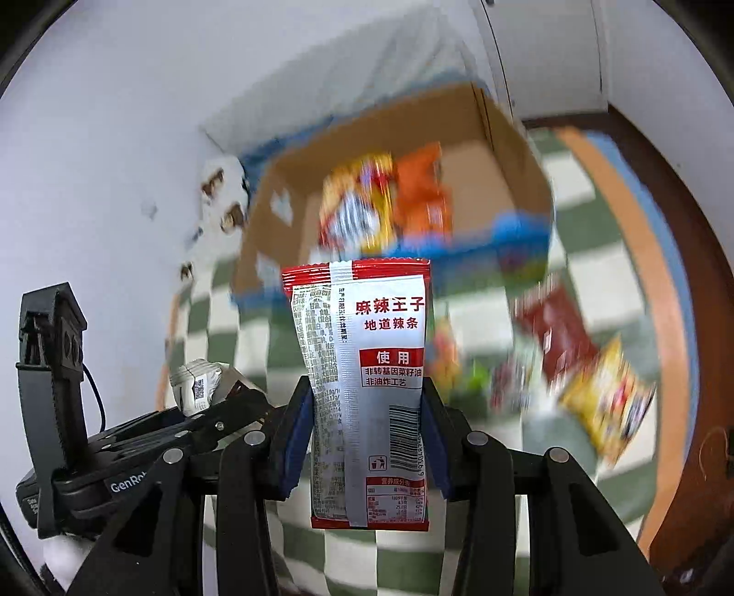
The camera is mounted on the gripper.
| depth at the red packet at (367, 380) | 10.2 centimeters |
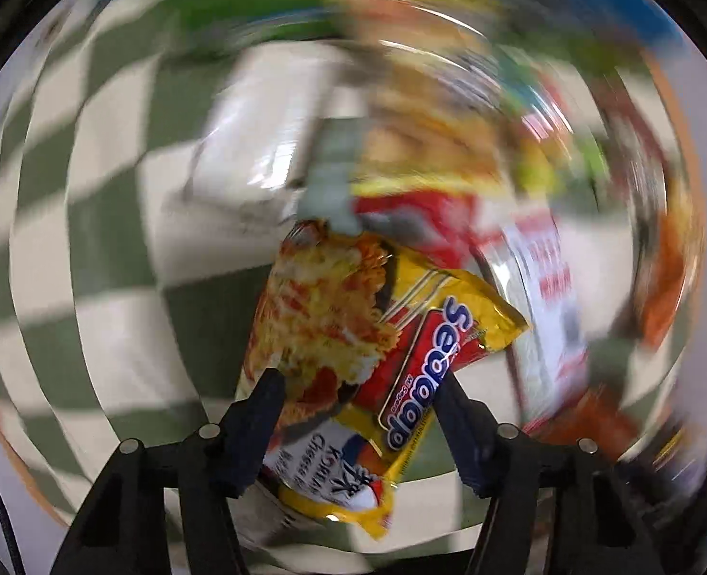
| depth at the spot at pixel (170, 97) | 13.6 centimeters |
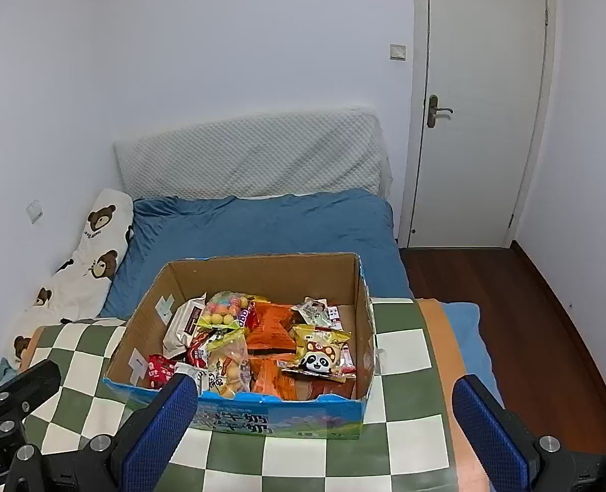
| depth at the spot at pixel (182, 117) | 153.2 centimeters |
